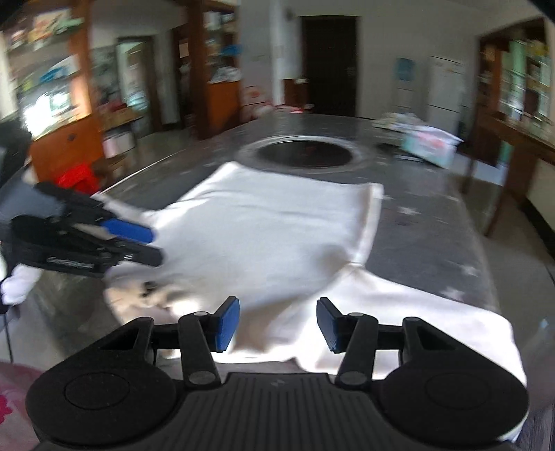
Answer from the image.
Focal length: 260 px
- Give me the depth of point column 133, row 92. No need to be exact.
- 12 feet
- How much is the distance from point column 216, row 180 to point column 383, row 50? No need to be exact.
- 14 feet
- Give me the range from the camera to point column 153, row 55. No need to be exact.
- 11 feet
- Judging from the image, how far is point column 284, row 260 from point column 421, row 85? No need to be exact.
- 14 feet
